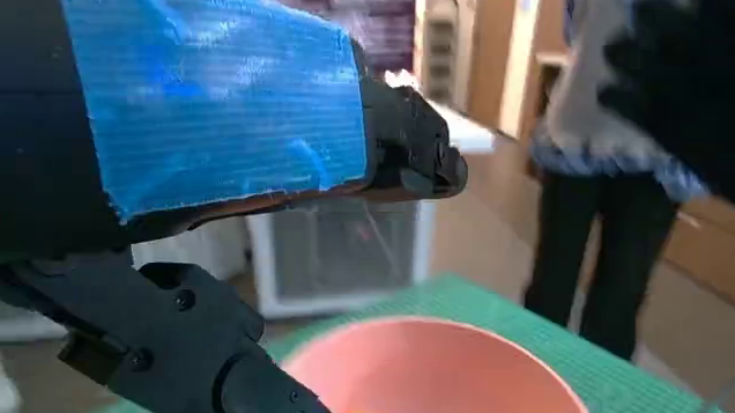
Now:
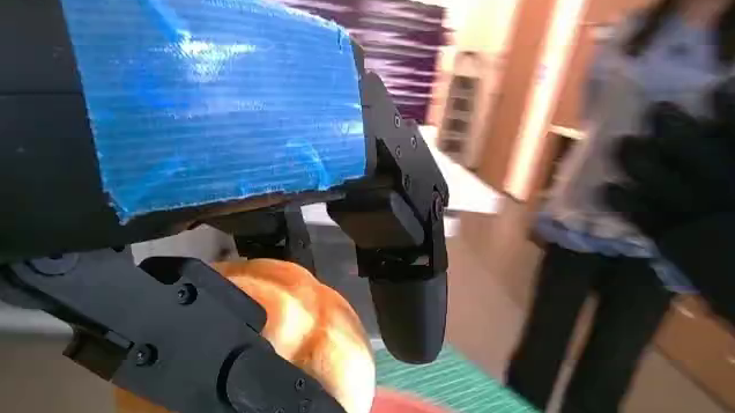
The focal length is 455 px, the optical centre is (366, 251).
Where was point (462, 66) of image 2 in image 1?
[436, 8]
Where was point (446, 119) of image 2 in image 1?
[429, 67]
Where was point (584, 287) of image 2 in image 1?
[590, 210]
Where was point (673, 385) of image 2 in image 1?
[685, 295]
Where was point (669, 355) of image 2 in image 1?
[679, 267]
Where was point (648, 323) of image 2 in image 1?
[656, 235]
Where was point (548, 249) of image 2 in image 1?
[549, 177]
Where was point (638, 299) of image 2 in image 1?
[643, 213]
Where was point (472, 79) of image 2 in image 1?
[447, 21]
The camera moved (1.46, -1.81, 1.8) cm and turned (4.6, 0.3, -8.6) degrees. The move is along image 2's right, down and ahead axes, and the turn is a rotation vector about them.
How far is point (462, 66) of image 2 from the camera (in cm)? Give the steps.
Match in image 1: (436, 8)
Lens distortion: small
With the camera's turn undone = (436, 8) rotated by (-4.6, -0.3, 8.6) degrees = (463, 65)
Disparity in x = 463 - 462 = 1 px, too small to triangulate
Estimated depth ≈ 442.4 cm
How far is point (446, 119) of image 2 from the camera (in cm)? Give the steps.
Match in image 1: (429, 67)
Lens distortion: small
With the camera's turn undone = (429, 67) rotated by (-4.6, -0.3, 8.6) degrees = (448, 119)
Disparity in x = 448 - 446 = 2 px, too small to triangulate
Estimated depth ≈ 464.1 cm
